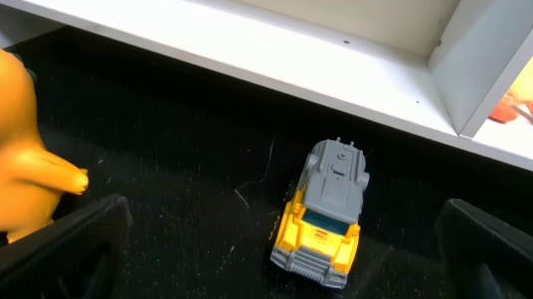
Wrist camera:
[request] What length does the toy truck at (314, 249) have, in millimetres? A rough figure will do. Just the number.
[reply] 105
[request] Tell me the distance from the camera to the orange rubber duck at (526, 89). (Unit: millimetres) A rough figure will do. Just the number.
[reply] 324
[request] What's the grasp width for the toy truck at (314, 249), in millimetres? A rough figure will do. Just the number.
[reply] 52
